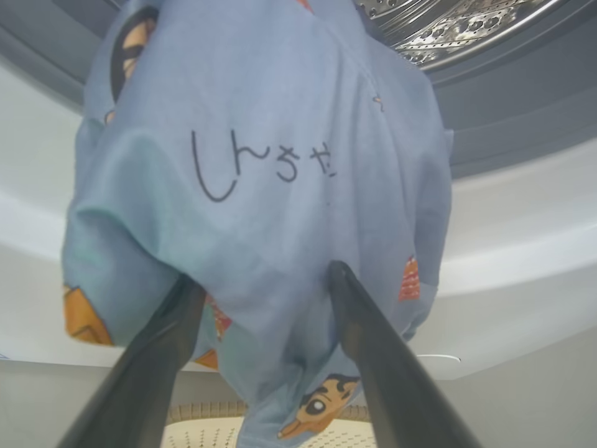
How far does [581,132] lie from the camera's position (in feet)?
0.435

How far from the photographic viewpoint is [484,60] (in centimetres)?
15.3

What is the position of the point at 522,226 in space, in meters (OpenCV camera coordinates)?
(0.122, 0.001, 0.174)

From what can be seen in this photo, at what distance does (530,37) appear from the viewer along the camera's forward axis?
0.463 ft

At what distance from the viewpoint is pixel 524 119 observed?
0.123 m

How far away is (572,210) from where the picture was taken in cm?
16.7

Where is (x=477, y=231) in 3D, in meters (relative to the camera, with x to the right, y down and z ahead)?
(0.100, 0.004, 0.179)

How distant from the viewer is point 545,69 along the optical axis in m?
0.128

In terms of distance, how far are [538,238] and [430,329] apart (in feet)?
0.398

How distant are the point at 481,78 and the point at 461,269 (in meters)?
0.103

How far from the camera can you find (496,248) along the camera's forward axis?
180 millimetres

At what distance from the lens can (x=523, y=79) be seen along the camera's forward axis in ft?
0.431

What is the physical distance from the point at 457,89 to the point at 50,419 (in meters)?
0.425

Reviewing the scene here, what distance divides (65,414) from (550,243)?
419 mm

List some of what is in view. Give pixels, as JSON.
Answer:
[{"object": "clothes", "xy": [257, 162]}]
